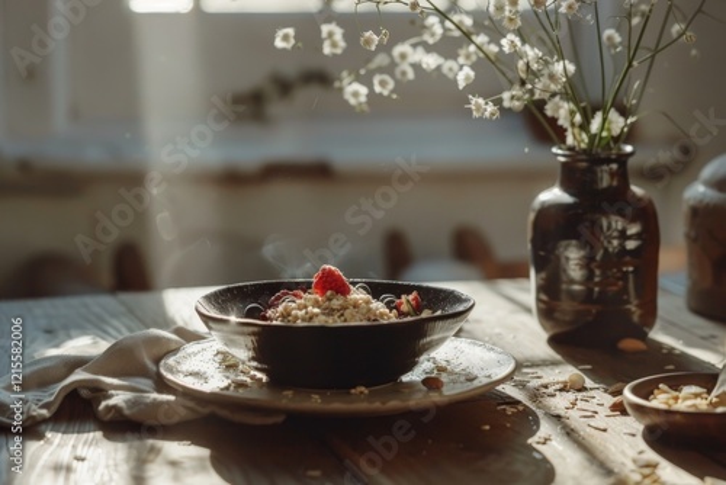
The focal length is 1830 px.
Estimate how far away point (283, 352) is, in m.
1.059
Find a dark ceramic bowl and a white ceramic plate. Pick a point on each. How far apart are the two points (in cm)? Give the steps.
Dark ceramic bowl: at (331, 341), depth: about 105.1 cm
White ceramic plate: at (389, 398), depth: about 104.5 cm
Difference across the image: about 4.6 cm
Depth difference = 105.1 - 104.5 = 0.6 cm
Straight-line distance = sqrt(difference across the image^2 + depth difference^2) = sqrt(4.6^2 + 0.6^2) = 4.6 cm
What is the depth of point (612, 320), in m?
1.256
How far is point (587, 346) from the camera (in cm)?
125.6
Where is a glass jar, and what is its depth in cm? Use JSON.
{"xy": [594, 251], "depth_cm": 125.2}
